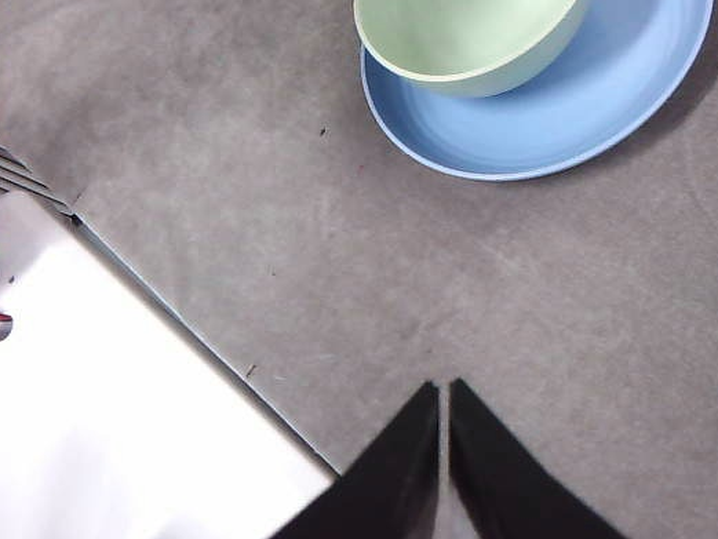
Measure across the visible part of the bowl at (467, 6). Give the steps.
Real span ≈ 13.0 cm
Opposite edges: (354, 9), (586, 9)
Apparent span = 586 − 354 = 232 px
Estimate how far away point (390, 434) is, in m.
0.098
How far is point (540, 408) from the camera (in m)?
0.305
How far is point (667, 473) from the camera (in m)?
0.278
